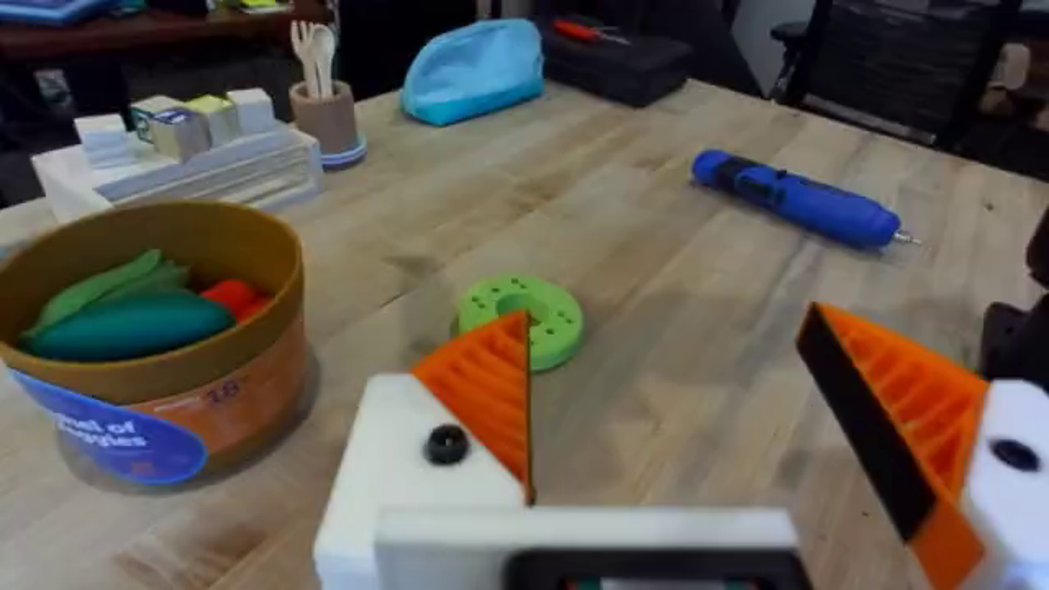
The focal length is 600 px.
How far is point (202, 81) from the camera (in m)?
2.860
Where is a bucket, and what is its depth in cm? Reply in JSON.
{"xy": [169, 415], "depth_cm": 26.6}
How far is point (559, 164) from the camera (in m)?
0.664
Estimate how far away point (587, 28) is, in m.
0.859
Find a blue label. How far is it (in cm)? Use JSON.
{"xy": [140, 448], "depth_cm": 27.6}
